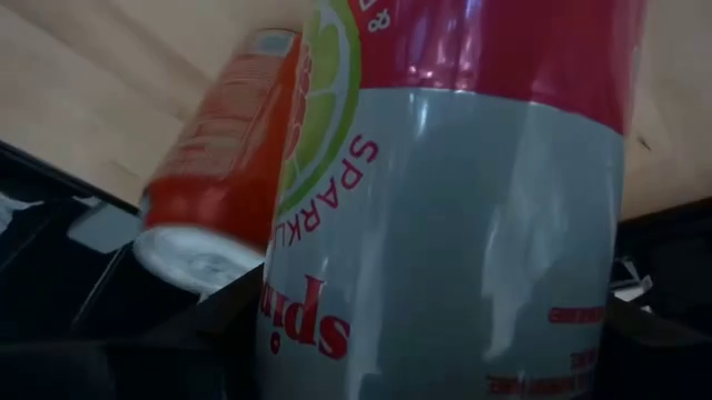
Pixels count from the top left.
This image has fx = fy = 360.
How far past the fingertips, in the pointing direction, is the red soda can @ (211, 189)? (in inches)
0.6 inches

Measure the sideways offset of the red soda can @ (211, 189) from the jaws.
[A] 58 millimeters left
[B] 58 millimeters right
A

